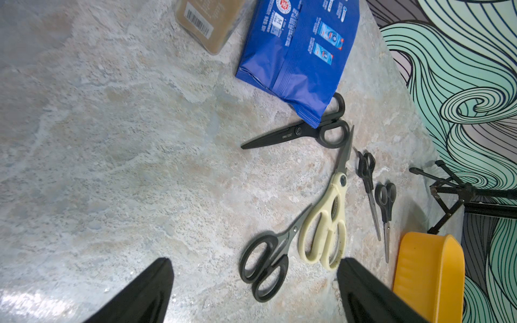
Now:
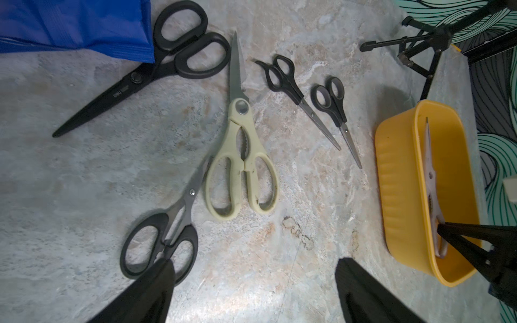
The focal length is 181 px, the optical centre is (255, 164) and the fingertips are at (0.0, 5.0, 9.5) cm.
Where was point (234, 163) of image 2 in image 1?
[326, 221]
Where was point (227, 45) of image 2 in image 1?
[348, 133]
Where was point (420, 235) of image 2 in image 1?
out of view
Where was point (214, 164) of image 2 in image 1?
[315, 215]
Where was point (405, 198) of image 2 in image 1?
[417, 304]
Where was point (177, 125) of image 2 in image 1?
[302, 173]
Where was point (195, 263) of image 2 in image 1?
[279, 288]
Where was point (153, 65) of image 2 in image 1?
[308, 126]
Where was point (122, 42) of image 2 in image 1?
[307, 108]
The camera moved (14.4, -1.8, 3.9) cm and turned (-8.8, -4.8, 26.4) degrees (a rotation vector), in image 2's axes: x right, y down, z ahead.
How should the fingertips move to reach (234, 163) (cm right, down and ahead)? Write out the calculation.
Same point in image 1: (326, 221)
Lens distortion: small
Corrected for the turn = (326, 221) rotated by (8.8, 4.8, -26.4) degrees = (354, 153)
Shift in x = 354 − 234 = 120 px
Pixels from centre = 354 − 255 = 99 px
Depth = (focal length × move right − pixels from centre × move ahead) ÷ shift = (181 × 14.4 − 99 × 3.9) ÷ 120 = (2606.4 − 386.1) ÷ 120 = 2220.3 ÷ 120 = 18.5 cm
Right of the camera = (x − centre x) × depth ÷ focal length = (234 − 255) × 18.5 ÷ 181 = -2.1 cm
Down from the camera = (y − centre y) × depth ÷ focal length = (163 − 164) × 18.5 ÷ 181 = -0.1 cm
From the fingertips = (right, down, depth) − fingertips = (-2.1, -0.1, 18.5) − (0.0, 5.0, 9.5) = (-2.1, -5.1, 9.0) cm
Between the fingers? no
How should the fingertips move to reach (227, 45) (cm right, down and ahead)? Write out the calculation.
Same point in image 1: (348, 133)
Lens distortion: small
Corrected for the turn = (348, 133) rotated by (8.8, 4.8, -26.4) degrees = (341, 55)
Shift in x = 341 − 227 = 114 px
Pixels from centre = 341 − 255 = 86 px
Depth = (focal length × move right − pixels from centre × move ahead) ÷ shift = (181 × 14.4 − 86 × 3.9) ÷ 114 = (2606.4 − 335.4) ÷ 114 = 2271 ÷ 114 = 19.9 cm
Right of the camera ≈ -3.0 cm
Down from the camera ≈ -12.2 cm
From the fingertips = (right, down, depth) − fingertips = (-3.0, -12.2, 19.9) − (0.0, 5.0, 9.5) = (-3.0, -17.2, 10.4) cm
Between the fingers? no
